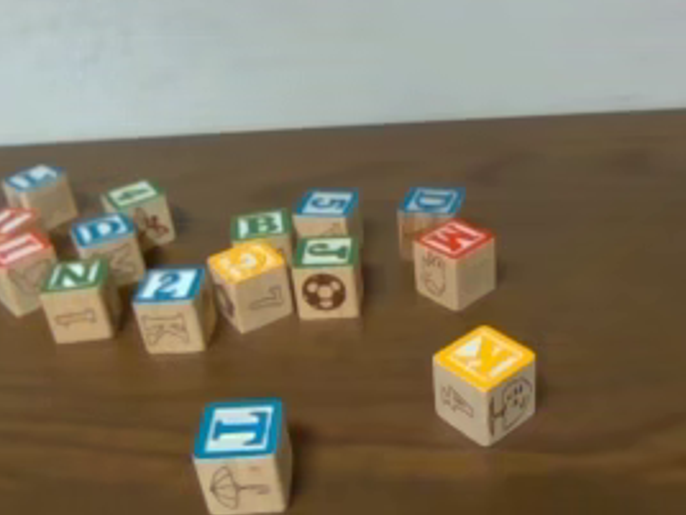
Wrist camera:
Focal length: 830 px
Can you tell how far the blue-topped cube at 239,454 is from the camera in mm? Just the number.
295

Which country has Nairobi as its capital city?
Kenya

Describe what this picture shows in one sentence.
Wooden alphabet blocks with colourful tops are scattered across a dark brown wooden surface in front of a pale wall.

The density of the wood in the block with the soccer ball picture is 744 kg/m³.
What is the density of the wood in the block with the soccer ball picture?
744 kg/m³

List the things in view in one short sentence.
There are wooden blocks with blue, green, red and yellow tops, a brown wooden surface and a pale wall.

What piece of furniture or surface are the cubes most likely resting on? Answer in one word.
Table

